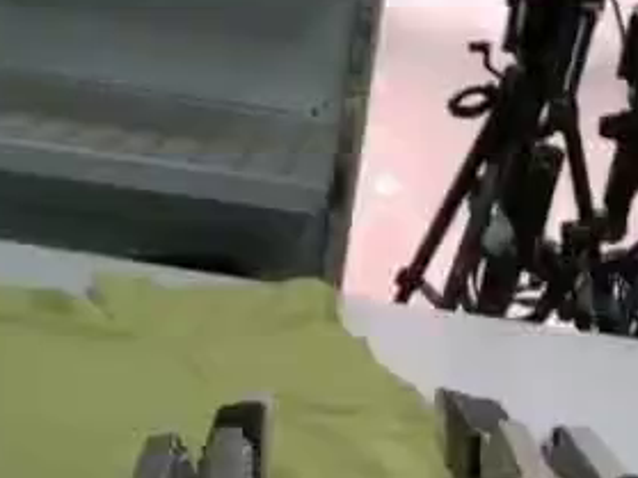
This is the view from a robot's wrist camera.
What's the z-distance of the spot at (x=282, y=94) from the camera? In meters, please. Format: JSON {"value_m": 1.260}
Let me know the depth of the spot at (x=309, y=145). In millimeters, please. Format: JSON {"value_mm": 1111}
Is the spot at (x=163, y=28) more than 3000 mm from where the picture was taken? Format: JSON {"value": false}
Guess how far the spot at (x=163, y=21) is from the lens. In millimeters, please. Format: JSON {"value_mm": 1240}
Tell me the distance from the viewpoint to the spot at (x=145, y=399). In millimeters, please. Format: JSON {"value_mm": 357}
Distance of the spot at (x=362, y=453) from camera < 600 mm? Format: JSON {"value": true}
